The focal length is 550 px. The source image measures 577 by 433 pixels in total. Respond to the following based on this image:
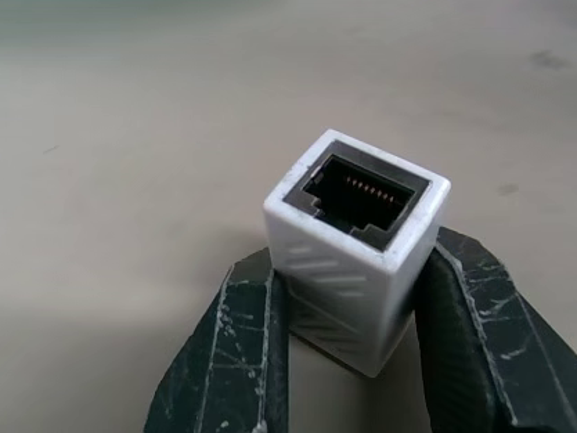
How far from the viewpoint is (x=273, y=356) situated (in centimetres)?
6.8

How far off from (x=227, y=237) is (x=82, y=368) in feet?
0.114

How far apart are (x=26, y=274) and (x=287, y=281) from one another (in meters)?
0.050

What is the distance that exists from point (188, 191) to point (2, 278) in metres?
0.038

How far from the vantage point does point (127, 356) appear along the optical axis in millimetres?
90

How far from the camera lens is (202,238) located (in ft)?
0.346

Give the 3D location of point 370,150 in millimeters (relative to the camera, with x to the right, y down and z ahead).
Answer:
(12, -10, 79)

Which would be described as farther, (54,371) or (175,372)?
(54,371)

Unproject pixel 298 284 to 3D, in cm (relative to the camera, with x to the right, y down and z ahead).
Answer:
(0.1, 1.0, 8.2)

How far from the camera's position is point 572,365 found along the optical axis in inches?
2.39

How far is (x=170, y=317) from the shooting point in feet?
0.311

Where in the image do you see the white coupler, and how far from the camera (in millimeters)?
(356, 246), 70 millimeters

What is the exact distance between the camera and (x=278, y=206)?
74 mm

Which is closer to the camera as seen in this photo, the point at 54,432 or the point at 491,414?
the point at 491,414

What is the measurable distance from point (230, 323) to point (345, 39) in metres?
0.101

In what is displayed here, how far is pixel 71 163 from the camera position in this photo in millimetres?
118

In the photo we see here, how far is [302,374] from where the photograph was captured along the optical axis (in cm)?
9.2

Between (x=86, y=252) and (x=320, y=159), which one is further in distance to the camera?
(x=86, y=252)
